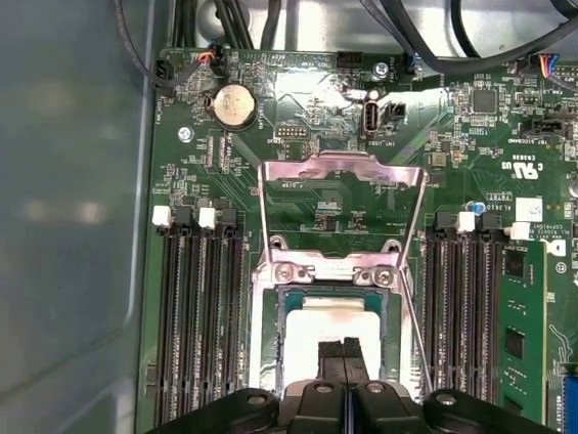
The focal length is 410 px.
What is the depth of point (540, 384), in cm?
15.9
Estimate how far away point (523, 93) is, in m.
0.200
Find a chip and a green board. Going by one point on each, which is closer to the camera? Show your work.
Chip: pixel (514, 337), depth ~ 17.5 cm
Green board: pixel (460, 129), depth ~ 19.9 cm
Depths: 17.5 < 19.9
Closer: chip
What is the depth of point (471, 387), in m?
0.187
